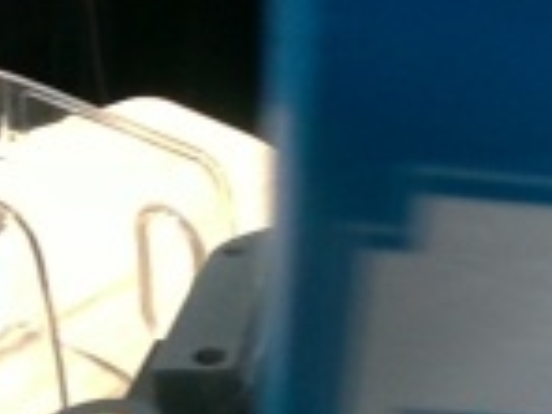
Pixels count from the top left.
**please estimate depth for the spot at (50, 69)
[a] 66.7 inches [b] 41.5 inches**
[a]

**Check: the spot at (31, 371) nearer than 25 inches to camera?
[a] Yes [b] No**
[a]

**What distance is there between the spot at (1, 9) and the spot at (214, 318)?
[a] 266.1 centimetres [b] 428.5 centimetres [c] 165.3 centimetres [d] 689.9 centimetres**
[c]

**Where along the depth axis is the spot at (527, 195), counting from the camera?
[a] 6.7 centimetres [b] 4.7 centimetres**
[b]

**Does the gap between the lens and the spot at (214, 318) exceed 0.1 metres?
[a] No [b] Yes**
[a]

